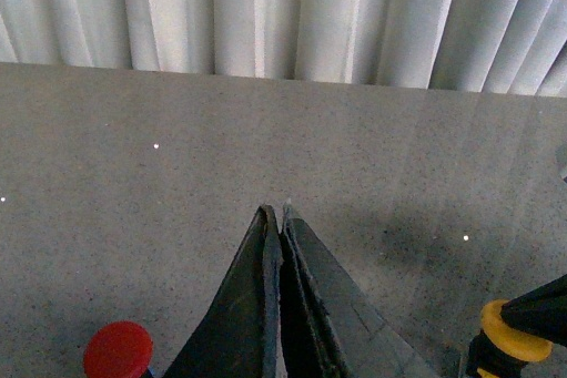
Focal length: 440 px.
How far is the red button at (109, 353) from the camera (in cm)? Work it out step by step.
Real size: about 3.8 cm
Endpoints: (84, 353), (152, 353)
Size in the image = 152 - 84 = 68 px
Depth = focal length * real size / size in the image = 440 * 3.8 / 68 = 24.6 cm
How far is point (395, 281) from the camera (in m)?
0.38
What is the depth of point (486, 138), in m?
0.58
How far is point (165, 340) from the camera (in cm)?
32.8
